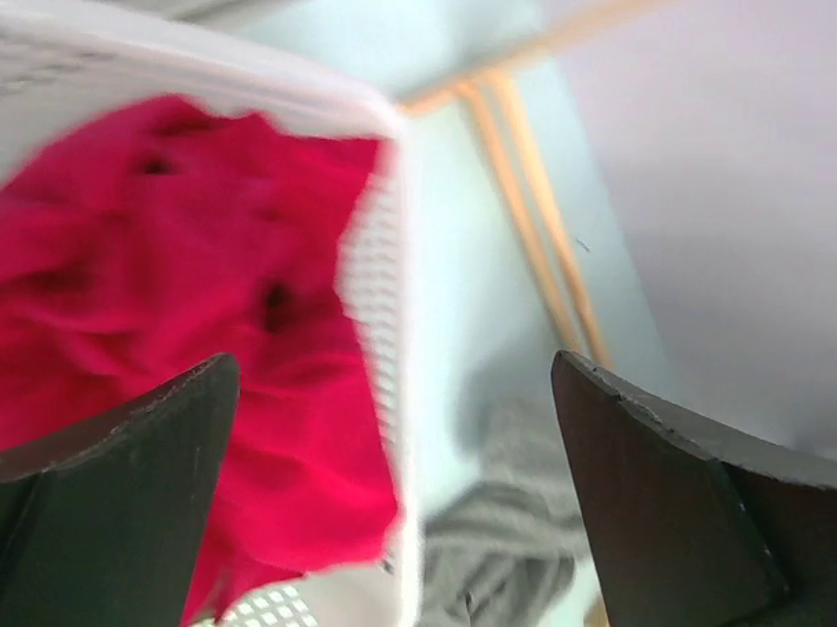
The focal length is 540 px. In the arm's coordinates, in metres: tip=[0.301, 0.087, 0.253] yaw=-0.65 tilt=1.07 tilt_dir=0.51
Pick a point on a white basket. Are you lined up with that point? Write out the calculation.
White basket: at (47, 58)
Spot straight below the gripper: (245, 351)
Gap right in the picture ≈ -0.075 m
Gap up in the picture ≈ 0.135 m
Picture right, in the arm's axes = (cos(yaw), sin(yaw)) = (cos(-0.65), sin(-0.65)) = (0.796, -0.605)
Picture up, in the arm's axes = (-sin(yaw), cos(yaw)) = (0.605, 0.796)
Move = gap right · picture right + gap up · picture up = -0.075 · (0.796, -0.605) + 0.135 · (0.605, 0.796) = (0.022, 0.153) m
Target = tip + move = (0.301, 0.087) + (0.022, 0.153) = (0.323, 0.240) m
Distance to move = √(0.022² + 0.153²) = 0.155 m
Lined up (within 0.02 m)? 0.155 ≥ 0.02, so no
